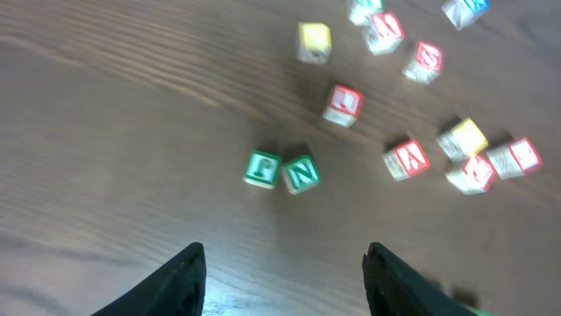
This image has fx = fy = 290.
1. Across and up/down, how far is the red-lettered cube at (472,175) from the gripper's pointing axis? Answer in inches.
7.9in to the right and 3.0in down
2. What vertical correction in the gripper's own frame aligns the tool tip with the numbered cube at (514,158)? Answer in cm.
6.4cm down
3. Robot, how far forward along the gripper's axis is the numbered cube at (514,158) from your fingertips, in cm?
20.9cm
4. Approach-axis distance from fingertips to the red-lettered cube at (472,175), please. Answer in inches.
7.6in
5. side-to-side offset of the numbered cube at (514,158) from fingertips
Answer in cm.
25.6cm to the right
